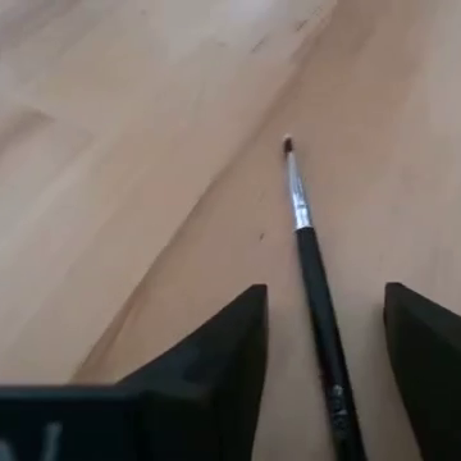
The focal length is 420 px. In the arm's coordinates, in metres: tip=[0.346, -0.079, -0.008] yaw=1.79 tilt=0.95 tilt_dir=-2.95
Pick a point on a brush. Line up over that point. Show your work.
Brush: pixel (313, 277)
Going straight down, the gripper lands at: (328, 307)
Error right in the image ≈ -0.003 m
Error up in the image ≈ 0.009 m
Image right, in the arm's axes = (cos(yaw), sin(yaw)) = (cos(1.79), sin(1.79)) = (-0.217, 0.976)
Image up, in the arm's axes = (-sin(yaw), cos(yaw)) = (-0.976, -0.217)
Move = error right × image right + error up × image up = -0.003 × (-0.217, 0.976) + 0.009 × (-0.976, -0.217) = (-0.008, -0.005) m
New position = tip + move = (0.346, -0.079) + (-0.008, -0.005) = (0.338, -0.084) m
Length of the move = √((-0.008)² + (-0.005)²) = 0.009 m
Lined up to begin with (within 0.02 m)? 0.009 < 0.02, so yes
